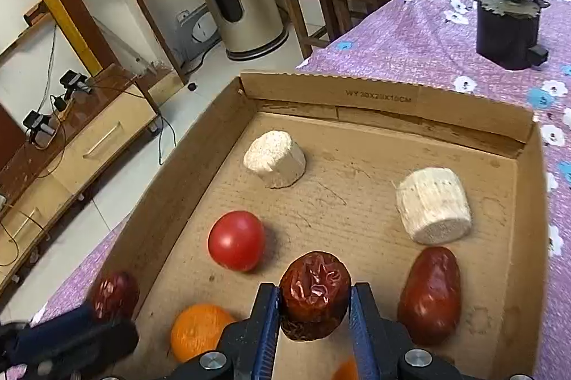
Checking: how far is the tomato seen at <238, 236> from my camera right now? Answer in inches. ~6.7 inches.
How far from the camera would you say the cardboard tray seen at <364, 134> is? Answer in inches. ~9.0 inches.
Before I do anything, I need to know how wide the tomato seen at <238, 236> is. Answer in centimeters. ~2.8 centimeters.
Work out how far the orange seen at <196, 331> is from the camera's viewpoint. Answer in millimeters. ~143 millimeters.
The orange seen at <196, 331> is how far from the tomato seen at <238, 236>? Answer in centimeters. ~5.1 centimeters.
